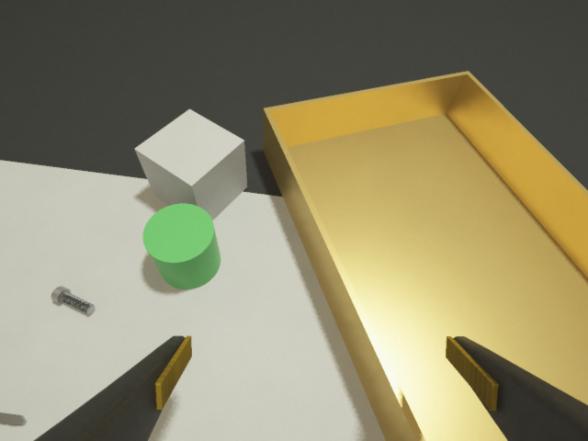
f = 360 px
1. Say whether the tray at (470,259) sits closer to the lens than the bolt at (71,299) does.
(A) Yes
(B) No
(B) No
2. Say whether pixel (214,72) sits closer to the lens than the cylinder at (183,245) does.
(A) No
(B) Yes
(A) No
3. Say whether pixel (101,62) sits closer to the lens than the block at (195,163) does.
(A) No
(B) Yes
(A) No
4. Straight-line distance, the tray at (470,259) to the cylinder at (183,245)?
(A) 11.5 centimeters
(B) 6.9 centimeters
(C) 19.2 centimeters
(C) 19.2 centimeters
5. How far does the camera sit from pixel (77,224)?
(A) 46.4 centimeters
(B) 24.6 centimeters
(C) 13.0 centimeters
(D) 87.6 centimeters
(B) 24.6 centimeters
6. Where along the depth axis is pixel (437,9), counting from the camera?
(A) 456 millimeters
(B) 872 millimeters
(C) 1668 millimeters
(A) 456 millimeters
